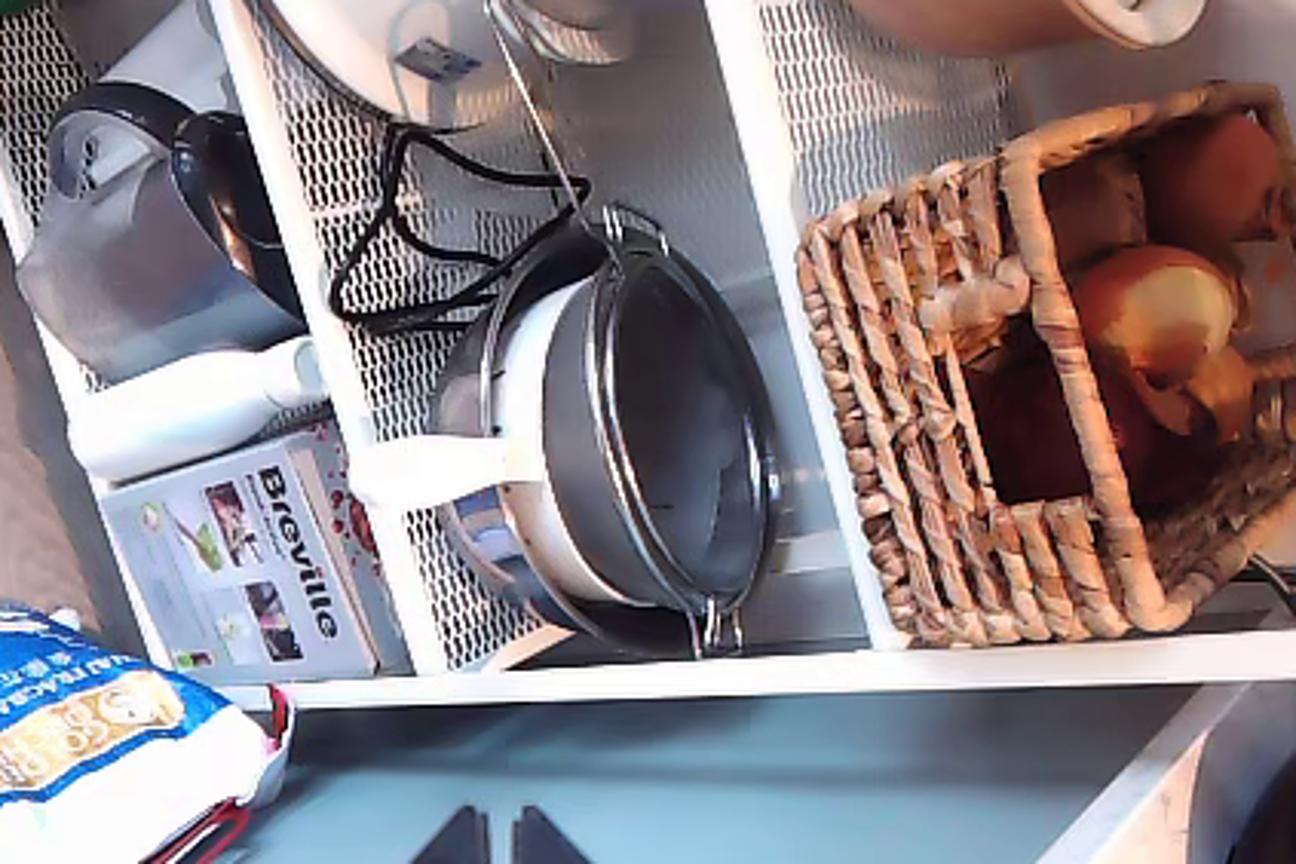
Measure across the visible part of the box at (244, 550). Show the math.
Actual size ≈ 17.0 cm
Edges: (214, 456), (286, 678)
Size in pixels = √((286 − 214)² + (678 − 456)²) = 233 px
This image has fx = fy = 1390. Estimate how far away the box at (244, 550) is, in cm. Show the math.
Distance from the camera = focal length × actual size / size in pixels = 1390 × 17.0 / 233 = 101.4 cm
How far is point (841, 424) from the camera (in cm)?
59.4
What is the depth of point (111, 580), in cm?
130.3
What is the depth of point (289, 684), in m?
1.022
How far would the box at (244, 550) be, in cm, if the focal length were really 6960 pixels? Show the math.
Distance from the camera = focal length × actual size / size in pixels = 6960 × 17.0 / 233 = 507.8 cm
